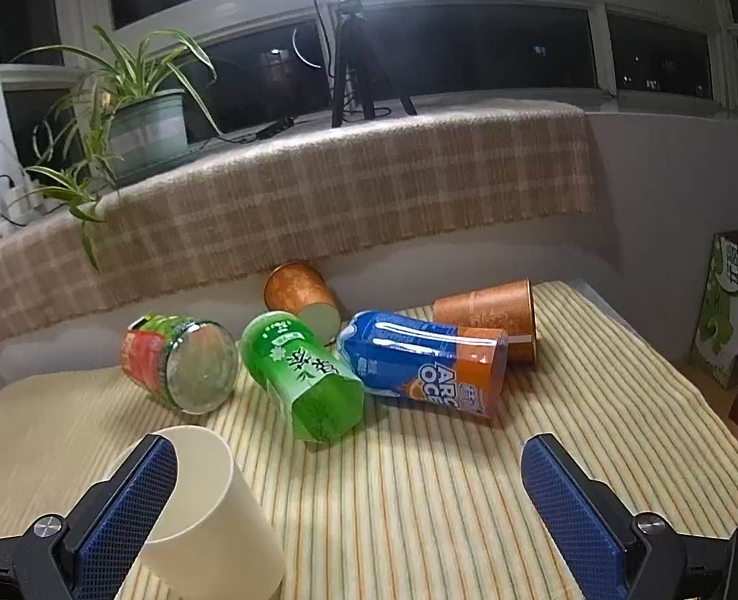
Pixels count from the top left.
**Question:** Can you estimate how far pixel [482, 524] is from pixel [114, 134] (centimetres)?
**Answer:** approx. 60.6 centimeters

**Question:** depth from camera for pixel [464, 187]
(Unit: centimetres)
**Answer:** approx. 43.9 centimeters

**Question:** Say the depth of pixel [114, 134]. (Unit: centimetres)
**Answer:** approx. 46.0 centimeters

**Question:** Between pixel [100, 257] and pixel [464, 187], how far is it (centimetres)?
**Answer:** approx. 43.2 centimeters

